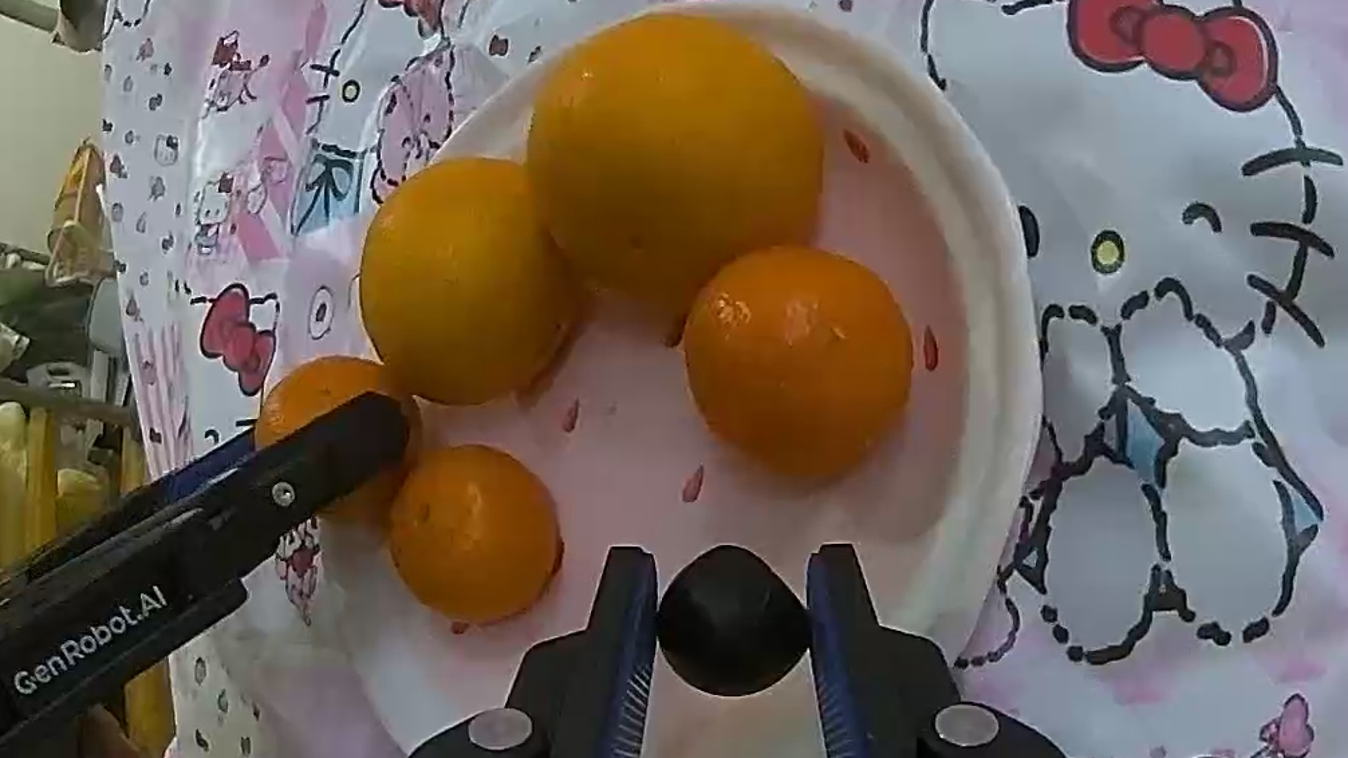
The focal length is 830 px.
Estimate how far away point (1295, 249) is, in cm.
11.5
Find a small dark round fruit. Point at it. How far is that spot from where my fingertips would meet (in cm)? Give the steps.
Where the fingertips would meet: pixel (735, 594), depth ≈ 12.9 cm
Small dark round fruit: pixel (732, 623), depth ≈ 11.2 cm
Ahead = object depth - fingertip depth = 11.2 - 12.9 = -1.7 cm
Right of the fingertips ≈ -0.1 cm
Down from the fingertips ≈ -0.1 cm
Distance = √(ahead² + right² + down²) = √((-1.7)² + (-0.1)² + (-0.1)²) = 1.7 cm
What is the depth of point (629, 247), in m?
0.164
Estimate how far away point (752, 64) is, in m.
0.153
